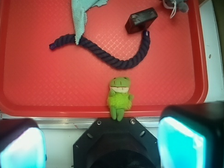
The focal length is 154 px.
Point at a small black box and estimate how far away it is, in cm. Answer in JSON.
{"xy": [141, 20], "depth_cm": 27.0}
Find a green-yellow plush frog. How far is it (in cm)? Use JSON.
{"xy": [120, 94], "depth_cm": 26.3}
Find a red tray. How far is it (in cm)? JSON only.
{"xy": [12, 87], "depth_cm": 28.9}
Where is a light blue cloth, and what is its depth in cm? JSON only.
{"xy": [86, 4], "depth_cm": 30.5}
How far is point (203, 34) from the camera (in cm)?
31.6
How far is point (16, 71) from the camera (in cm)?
29.3
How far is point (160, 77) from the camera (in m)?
0.298
